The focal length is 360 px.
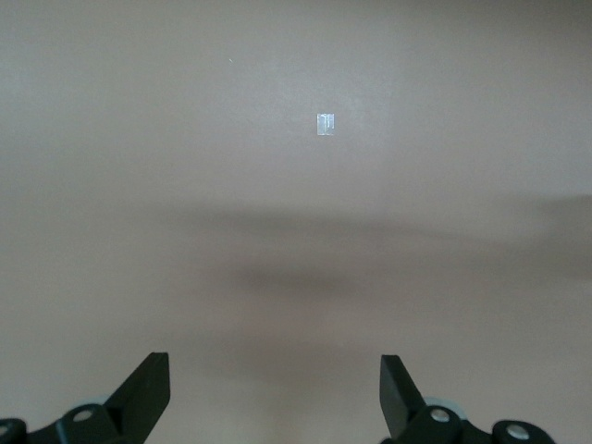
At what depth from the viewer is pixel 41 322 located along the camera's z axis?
60.7 centimetres

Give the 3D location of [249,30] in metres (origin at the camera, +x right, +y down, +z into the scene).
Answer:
(-0.069, -0.270, 0.493)

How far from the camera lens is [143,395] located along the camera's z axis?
4.93 inches

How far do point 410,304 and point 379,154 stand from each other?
0.812 feet

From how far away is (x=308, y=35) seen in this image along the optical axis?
0.49 metres

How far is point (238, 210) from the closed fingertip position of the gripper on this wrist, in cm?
40.7

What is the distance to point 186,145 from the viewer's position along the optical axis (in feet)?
1.75

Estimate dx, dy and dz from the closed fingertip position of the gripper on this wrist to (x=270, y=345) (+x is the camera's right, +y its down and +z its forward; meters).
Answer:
(-0.038, 0.140, 0.443)

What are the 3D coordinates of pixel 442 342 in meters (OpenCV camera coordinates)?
(0.241, 0.195, 0.597)

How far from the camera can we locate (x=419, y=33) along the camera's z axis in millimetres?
489

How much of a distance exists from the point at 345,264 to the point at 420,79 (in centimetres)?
29.3

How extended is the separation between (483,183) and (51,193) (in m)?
0.66

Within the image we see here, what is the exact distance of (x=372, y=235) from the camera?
0.56 meters

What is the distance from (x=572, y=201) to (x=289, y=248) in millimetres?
435

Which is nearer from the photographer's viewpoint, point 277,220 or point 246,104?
point 246,104

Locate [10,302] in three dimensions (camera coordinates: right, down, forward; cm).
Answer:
(-48.6, 12.8, 60.0)

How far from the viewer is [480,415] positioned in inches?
24.62

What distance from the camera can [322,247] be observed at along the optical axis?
22.21 inches

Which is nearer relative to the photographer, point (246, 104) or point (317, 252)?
point (246, 104)

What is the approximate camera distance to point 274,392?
24.69 inches

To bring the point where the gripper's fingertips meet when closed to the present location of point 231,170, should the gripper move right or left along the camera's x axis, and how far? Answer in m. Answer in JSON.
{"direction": "left", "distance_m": 0.091}

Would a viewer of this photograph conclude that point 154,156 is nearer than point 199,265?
Yes

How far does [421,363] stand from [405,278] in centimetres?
15.8

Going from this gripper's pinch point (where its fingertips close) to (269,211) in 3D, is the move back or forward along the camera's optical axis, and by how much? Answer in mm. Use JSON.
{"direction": "forward", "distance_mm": 388}

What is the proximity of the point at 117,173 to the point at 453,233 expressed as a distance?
1.725 feet
